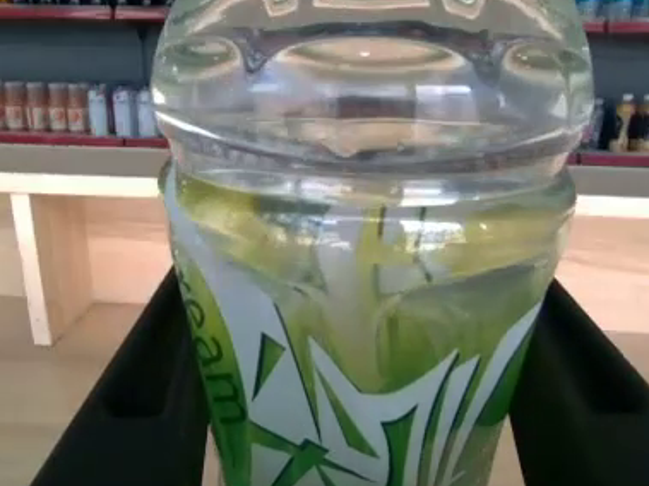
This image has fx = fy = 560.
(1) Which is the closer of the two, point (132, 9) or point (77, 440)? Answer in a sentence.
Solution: Of point (132, 9) and point (77, 440), the lower depth value goes to point (77, 440).
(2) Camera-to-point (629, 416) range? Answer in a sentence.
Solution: Point (629, 416) appears at a camera distance of 0.08 meters.
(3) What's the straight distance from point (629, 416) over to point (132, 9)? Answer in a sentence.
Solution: In the real scene, point (629, 416) and point (132, 9) are separated by 1.97 meters, point to point.
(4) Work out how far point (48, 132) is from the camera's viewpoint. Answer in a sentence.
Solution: The distance from the camera to point (48, 132) comes out to 1.89 meters.
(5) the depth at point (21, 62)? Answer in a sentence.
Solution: The picture puts point (21, 62) at a depth of 2.02 meters.
